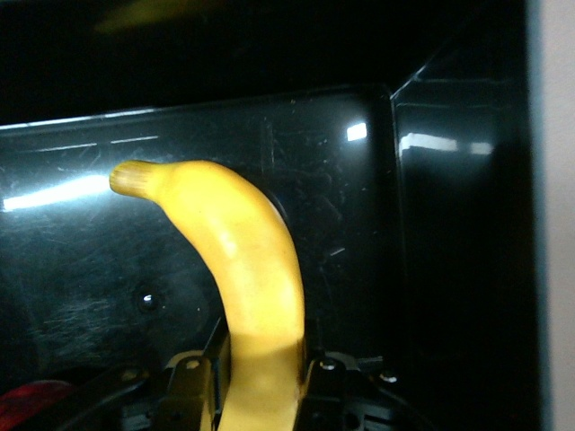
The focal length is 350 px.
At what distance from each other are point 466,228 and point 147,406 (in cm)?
13.0

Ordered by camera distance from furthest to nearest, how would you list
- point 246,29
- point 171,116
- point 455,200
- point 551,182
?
point 171,116 > point 455,200 > point 246,29 > point 551,182

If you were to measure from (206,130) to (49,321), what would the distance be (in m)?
0.144

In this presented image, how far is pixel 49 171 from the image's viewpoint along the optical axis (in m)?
0.193

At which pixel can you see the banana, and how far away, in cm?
[246,278], 13.7 cm

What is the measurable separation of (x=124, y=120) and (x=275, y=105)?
0.083 meters

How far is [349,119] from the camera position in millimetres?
191

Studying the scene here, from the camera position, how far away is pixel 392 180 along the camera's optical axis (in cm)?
19.5

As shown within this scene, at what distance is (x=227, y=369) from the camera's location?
0.459 feet

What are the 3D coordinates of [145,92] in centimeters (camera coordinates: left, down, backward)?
(7.1, -6.2, -17.0)

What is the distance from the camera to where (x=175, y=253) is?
197 millimetres

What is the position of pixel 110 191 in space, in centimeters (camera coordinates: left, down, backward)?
(10.1, -1.6, -19.4)

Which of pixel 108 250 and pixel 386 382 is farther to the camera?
pixel 108 250

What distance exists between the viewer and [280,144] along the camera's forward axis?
7.56 inches

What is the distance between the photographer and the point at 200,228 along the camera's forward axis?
14.1cm

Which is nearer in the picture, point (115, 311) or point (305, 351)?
point (305, 351)

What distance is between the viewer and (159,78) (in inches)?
6.11

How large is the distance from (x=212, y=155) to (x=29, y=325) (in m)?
0.148
